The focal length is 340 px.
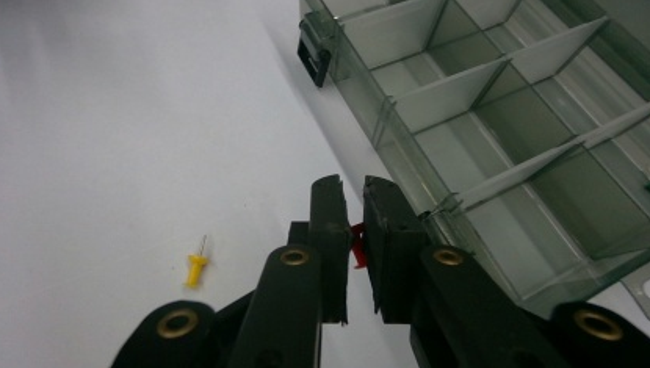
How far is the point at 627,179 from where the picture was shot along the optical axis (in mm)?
178

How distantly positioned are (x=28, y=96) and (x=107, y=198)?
0.269ft

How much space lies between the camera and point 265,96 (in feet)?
0.627

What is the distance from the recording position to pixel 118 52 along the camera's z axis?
0.655 ft

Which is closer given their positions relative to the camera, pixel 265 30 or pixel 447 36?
pixel 447 36

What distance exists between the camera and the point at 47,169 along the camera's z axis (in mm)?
168

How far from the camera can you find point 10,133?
6.89 inches

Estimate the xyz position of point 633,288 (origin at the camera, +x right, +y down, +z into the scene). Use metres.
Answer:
(0.111, 0.038, 0.122)

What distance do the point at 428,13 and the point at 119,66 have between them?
0.175 meters

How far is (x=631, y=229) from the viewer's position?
13.3 centimetres

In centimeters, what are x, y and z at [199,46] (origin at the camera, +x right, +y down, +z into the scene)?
(-7.6, -8.3, 20.4)

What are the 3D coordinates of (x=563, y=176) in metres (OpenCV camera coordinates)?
(0.108, -0.004, 0.153)

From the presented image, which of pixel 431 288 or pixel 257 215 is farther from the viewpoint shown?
pixel 257 215

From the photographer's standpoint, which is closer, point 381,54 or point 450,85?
point 450,85

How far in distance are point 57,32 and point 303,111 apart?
0.159 m

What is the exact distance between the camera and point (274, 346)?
48 mm

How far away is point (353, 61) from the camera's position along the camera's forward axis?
0.514 feet

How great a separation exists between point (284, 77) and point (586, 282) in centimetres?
17.3

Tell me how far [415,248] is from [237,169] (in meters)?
0.119

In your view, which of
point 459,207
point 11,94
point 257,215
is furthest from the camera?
point 11,94

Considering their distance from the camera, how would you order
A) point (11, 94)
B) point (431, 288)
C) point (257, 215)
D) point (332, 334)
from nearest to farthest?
point (431, 288), point (332, 334), point (257, 215), point (11, 94)

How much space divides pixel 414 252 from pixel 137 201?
0.464 feet

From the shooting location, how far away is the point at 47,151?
0.172 m
